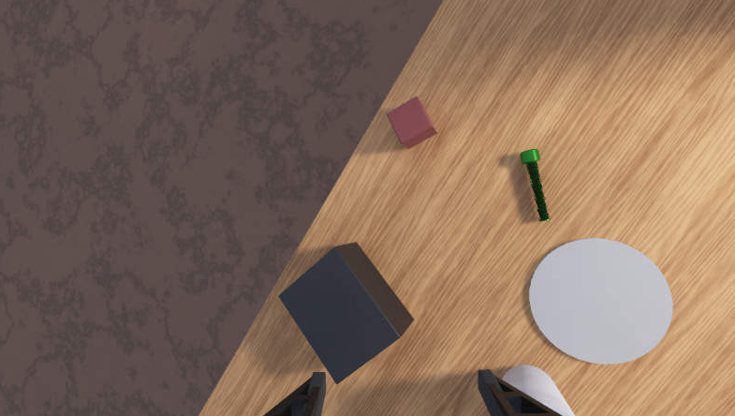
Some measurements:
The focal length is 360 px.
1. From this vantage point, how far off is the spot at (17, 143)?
2.06 m
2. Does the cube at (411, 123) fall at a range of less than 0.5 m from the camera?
yep
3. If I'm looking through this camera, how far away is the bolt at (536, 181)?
0.31 m
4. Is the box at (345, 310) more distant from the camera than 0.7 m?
nope
